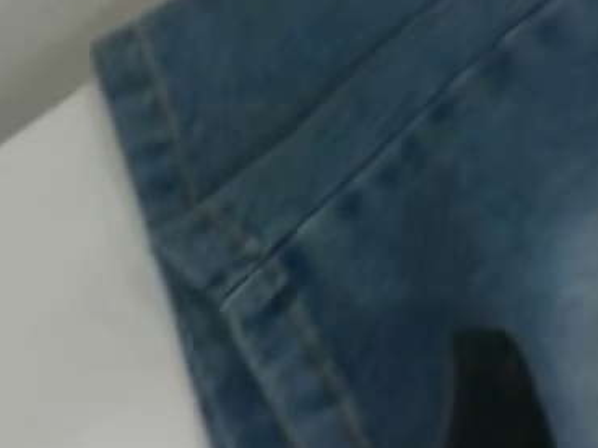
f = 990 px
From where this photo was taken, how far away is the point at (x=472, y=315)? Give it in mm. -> Roughly 264 mm
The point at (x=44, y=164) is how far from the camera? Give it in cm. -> Roughly 30.3 cm
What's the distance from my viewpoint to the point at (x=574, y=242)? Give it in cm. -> Roughly 26.0 cm
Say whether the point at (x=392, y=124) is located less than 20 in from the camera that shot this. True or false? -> True
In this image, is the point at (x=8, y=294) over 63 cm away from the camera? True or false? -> False
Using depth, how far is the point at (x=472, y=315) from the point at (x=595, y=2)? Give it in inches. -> Roughly 3.6 in
